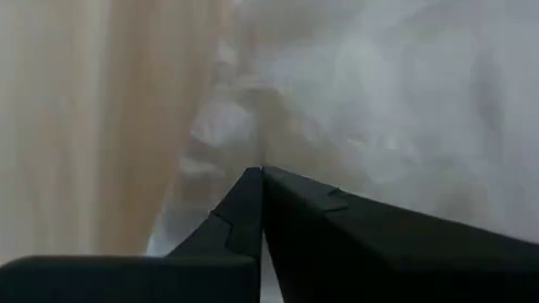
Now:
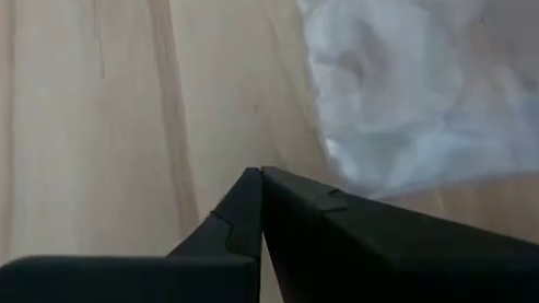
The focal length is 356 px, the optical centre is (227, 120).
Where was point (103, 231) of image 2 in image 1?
out of view
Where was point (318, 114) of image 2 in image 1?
[76, 161]
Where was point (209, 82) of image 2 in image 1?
out of view
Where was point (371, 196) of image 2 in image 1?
[107, 245]
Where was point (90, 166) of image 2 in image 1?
out of view
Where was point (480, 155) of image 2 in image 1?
hidden
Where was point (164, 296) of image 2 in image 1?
on the gripper
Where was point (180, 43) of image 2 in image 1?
out of view
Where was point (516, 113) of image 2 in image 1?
hidden
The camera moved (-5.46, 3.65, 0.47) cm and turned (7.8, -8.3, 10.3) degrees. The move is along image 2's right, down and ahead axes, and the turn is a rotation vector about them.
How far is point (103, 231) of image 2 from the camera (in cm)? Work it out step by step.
Match in image 1: out of view, so can't triangulate
Depth by eye ≈ 11.6 cm
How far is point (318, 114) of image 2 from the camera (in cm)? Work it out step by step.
Match in image 1: (76, 161)
Lens distortion: small
With the camera's turn undone = (76, 161) rotated by (-7.8, 8.3, -10.3) degrees = (144, 229)
Parallax in x = 144 − 318 = -174 px
Pixels from centre = 144 − 227 = -83 px
Depth = (focal length × move right − pixels from centre × move ahead) ÷ parallax = (356 × (-5.46) − (-83) × 0.47) ÷ (-174) = (-1943.76 − (-39.01)) ÷ (-174) = -1904.75 ÷ (-174) = 10.9 cm
